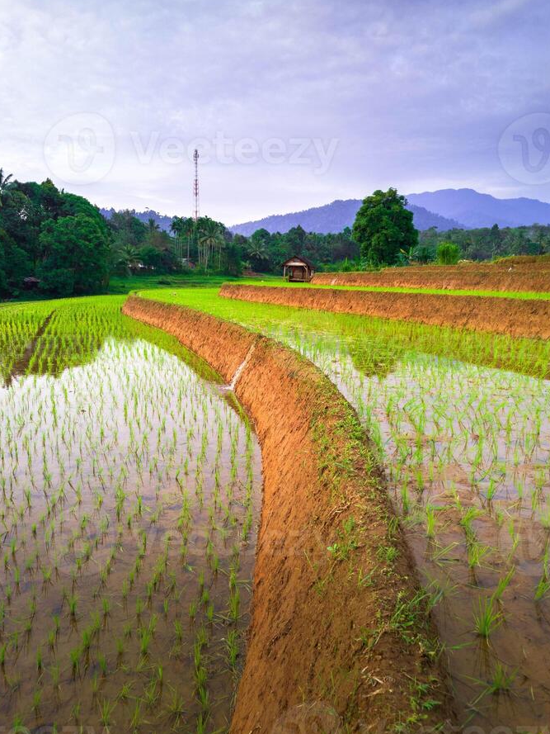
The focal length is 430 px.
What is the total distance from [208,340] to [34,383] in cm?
434

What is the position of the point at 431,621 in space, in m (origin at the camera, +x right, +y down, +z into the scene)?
(0.68, 1.11, 1.93)

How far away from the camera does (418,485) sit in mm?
3264

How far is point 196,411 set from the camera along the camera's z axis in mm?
6315

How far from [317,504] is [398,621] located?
122cm

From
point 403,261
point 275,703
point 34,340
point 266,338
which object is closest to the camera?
point 275,703

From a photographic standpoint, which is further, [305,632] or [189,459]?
[189,459]

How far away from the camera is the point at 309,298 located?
17775mm

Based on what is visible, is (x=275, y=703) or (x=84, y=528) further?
(x=84, y=528)

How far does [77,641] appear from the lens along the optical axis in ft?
7.93

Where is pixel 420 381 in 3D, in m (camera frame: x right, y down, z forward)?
(2.04, 0.20, 6.12)

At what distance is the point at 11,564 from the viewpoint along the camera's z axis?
9.92 feet

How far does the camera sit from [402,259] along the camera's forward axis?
116ft

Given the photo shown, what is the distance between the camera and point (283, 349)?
6.85 metres

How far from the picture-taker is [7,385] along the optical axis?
7671 millimetres

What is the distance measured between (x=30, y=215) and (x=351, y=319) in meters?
37.9

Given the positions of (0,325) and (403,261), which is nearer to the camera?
(0,325)

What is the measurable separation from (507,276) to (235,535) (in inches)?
560

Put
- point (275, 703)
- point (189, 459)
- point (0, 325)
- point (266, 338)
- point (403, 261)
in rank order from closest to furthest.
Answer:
point (275, 703)
point (189, 459)
point (266, 338)
point (0, 325)
point (403, 261)

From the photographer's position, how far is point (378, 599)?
1876 mm

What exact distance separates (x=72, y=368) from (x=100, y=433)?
166 inches

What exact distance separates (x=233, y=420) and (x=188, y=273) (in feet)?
180

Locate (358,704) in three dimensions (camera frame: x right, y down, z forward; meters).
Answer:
(0.29, 1.16, 1.53)
